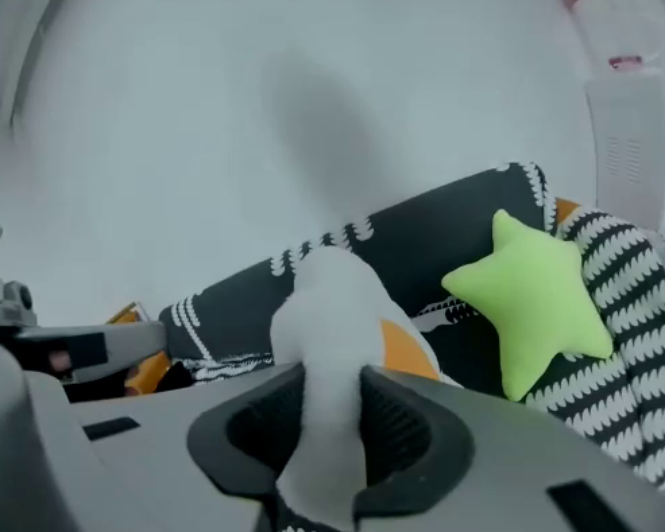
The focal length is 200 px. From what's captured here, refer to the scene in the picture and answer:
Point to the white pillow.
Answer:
(329, 306)

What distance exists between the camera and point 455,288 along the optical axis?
1.201 feet

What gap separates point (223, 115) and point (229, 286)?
52.8cm

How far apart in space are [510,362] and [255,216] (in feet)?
2.226

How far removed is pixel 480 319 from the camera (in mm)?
432

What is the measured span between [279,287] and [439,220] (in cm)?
46.8

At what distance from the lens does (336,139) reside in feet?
1.506

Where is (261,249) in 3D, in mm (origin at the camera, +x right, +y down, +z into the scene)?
(-225, -51, 626)

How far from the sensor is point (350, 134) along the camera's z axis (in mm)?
449

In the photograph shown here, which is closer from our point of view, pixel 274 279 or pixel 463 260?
pixel 463 260

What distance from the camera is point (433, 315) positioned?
504 mm

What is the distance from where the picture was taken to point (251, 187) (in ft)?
1.772

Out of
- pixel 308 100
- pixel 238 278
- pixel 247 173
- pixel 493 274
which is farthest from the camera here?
pixel 238 278

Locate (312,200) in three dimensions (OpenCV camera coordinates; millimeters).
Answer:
(-55, -179, 538)

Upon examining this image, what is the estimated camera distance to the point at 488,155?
41.9 cm

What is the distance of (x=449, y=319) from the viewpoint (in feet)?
1.561

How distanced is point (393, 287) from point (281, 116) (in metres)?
0.525

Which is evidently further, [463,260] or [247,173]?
[247,173]
